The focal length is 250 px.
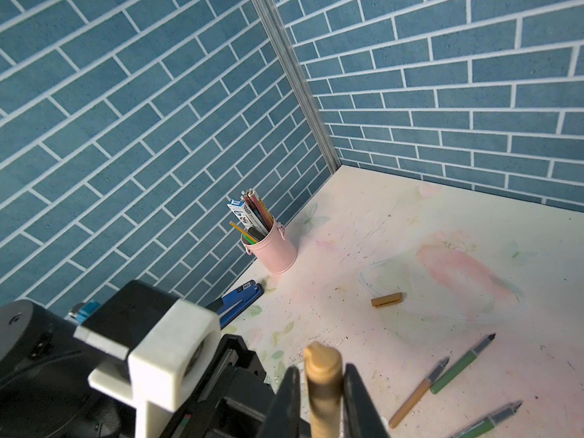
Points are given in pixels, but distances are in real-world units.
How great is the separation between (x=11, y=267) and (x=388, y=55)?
0.779 metres

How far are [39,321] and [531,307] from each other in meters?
0.542

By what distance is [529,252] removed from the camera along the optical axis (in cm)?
39.5

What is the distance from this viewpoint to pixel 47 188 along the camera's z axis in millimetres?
502

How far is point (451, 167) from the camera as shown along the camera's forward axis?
540 millimetres

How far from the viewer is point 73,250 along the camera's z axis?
54.4cm

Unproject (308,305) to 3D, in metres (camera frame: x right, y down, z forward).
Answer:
(0.038, 0.175, 0.541)

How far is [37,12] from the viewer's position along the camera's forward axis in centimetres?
44.7

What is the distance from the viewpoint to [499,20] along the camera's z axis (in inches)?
13.15

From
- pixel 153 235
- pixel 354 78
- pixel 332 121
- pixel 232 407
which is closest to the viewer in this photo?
pixel 232 407

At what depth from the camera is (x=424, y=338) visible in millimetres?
392

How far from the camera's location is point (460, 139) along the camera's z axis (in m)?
0.482

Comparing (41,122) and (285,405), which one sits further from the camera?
(41,122)

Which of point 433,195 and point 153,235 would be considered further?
point 153,235

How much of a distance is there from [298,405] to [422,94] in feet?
1.812

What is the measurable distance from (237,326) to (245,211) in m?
0.253

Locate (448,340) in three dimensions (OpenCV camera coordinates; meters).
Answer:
(0.246, 0.178, 0.374)

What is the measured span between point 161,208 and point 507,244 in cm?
70.9

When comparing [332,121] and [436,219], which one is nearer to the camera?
[436,219]

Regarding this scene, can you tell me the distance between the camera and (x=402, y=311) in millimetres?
438

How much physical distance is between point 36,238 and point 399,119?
0.748 m

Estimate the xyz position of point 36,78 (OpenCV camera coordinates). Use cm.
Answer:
(-41.1, -21.1, 46.3)

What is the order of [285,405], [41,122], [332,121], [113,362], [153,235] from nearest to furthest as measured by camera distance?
[285,405] → [113,362] → [41,122] → [153,235] → [332,121]
